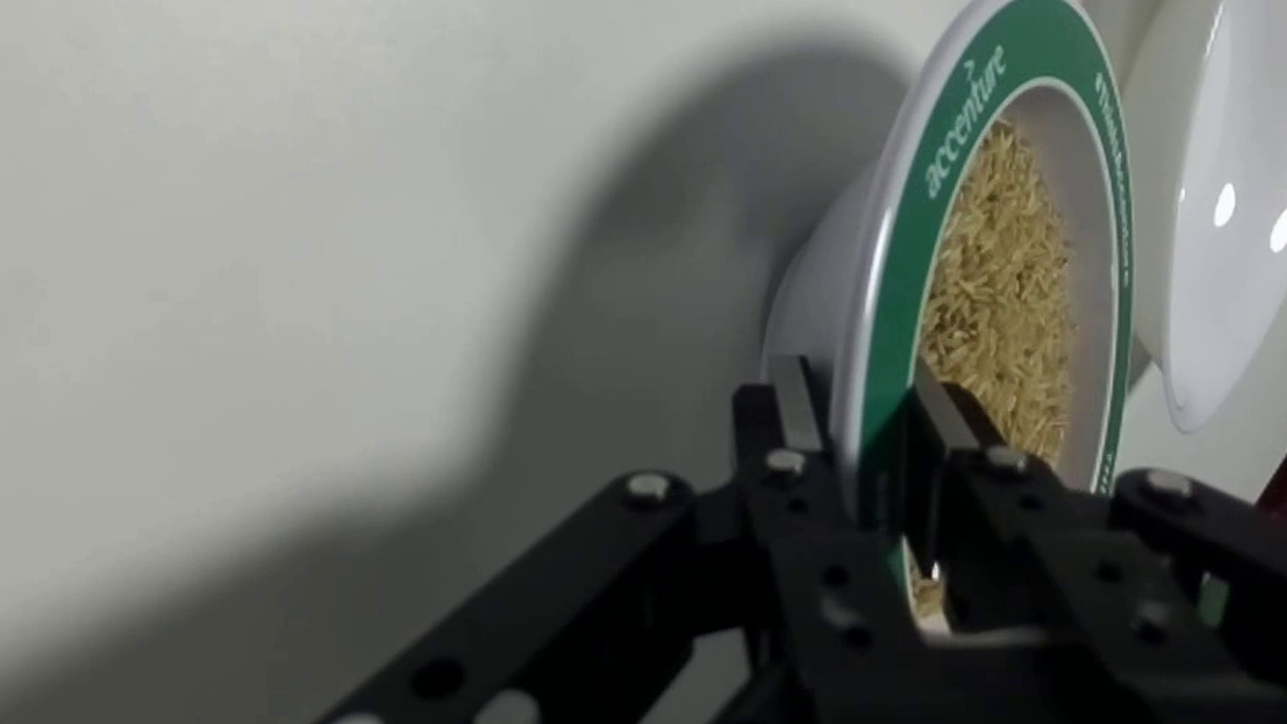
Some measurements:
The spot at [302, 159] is 0 inches above the table.
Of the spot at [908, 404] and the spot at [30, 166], the spot at [30, 166] is lower.
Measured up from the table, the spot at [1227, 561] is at 4 inches.
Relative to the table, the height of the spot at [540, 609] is 2 inches.
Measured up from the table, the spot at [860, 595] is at 3 inches.
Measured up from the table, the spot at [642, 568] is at 2 inches.
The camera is 5 inches above the table.
